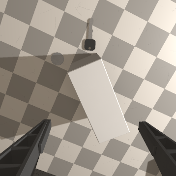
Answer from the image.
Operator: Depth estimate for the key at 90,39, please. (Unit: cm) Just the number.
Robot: 28
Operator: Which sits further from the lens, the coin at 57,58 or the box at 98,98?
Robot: coin
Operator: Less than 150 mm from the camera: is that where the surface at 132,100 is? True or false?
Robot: false
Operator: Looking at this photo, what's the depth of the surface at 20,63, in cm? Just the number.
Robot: 29
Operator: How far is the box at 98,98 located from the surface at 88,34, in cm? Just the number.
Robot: 12
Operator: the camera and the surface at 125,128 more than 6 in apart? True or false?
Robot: true
